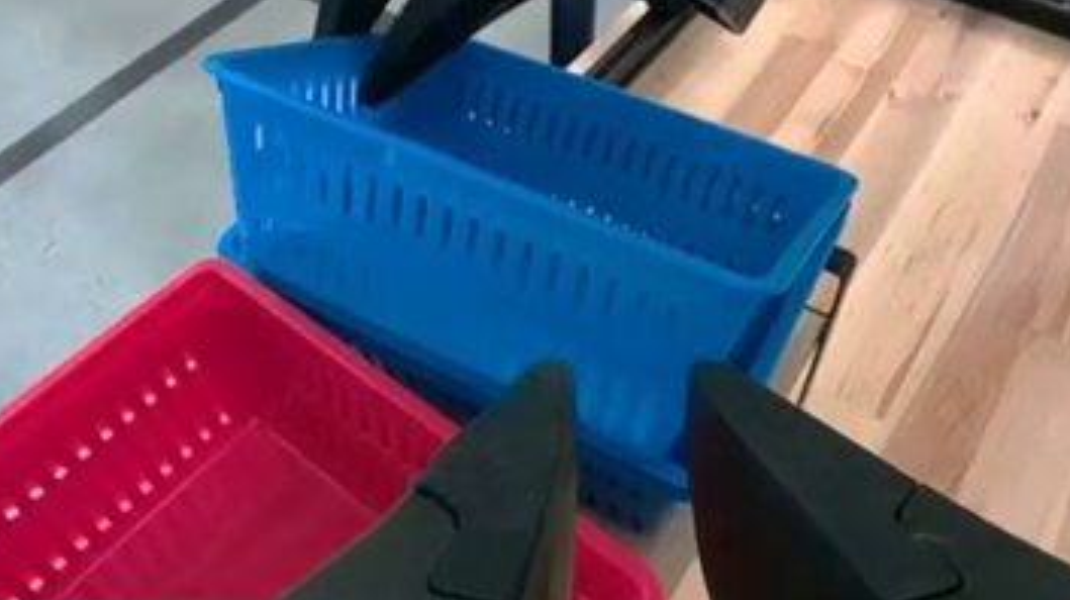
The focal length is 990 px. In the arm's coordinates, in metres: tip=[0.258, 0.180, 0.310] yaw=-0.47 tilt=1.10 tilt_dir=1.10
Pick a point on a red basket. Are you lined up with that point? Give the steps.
Red basket: pixel (156, 480)
Going straight down, the gripper lands: below the picture
Error right in the picture ≈ -0.126 m
Error up in the picture ≈ 0.081 m
Picture right, in the arm's axes = (cos(yaw), sin(yaw)) = (cos(-0.47), sin(-0.47)) = (0.892, -0.453)
Picture up, in the arm's axes = (-sin(yaw), cos(yaw)) = (0.453, 0.892)
Move = error right × picture right + error up × picture up = -0.126 × (0.892, -0.453) + 0.081 × (0.453, 0.892) = (-0.076, 0.129) m
Target = tip + move = (0.258, 0.180) + (-0.076, 0.129) = (0.182, 0.309) m
Length of the move = √((-0.076)² + 0.129²) = 0.150 m
Lined up (within 0.02 m)? 0.150 ≥ 0.02, so no
